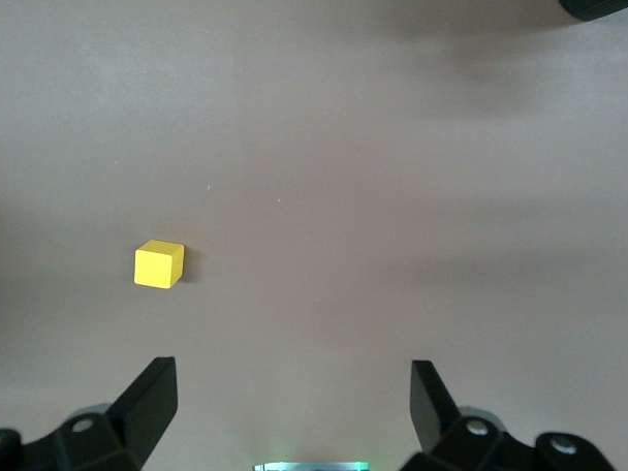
### L/R offset to the block at (159, 259) from the tips in m?
left by 0.204

### How far forward until the jaws are level with the block at (159, 259) in m? Just the number.
0.366

